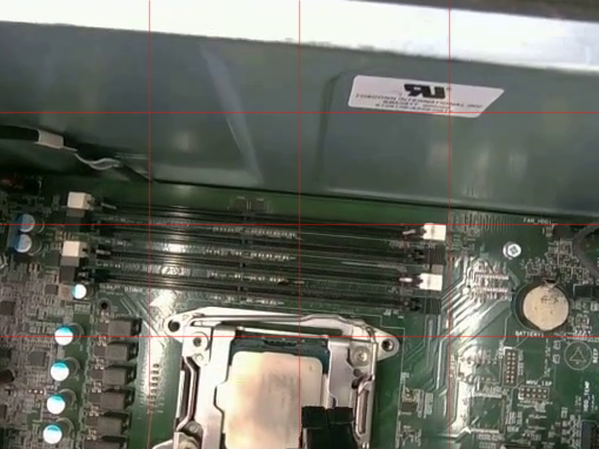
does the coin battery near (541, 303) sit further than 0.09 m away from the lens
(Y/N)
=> Y
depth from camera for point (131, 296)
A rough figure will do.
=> about 0.20 m
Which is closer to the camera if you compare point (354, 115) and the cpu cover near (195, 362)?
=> point (354, 115)
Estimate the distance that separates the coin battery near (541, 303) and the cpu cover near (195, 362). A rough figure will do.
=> about 0.15 m
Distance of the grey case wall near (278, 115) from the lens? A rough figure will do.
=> about 0.12 m
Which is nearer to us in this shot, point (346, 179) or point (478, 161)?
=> point (478, 161)
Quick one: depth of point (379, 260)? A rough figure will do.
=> about 0.20 m
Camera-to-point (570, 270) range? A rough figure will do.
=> about 0.21 m
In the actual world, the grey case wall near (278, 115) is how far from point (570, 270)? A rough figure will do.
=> about 0.16 m
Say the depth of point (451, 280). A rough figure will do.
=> about 0.21 m
